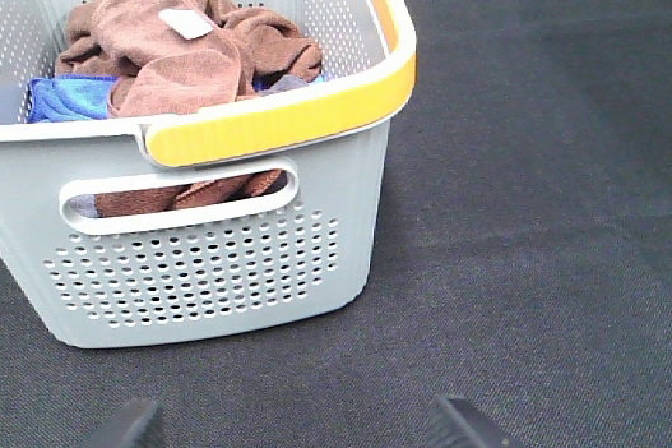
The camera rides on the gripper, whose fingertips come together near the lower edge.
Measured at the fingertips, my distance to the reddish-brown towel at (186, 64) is 41 cm.
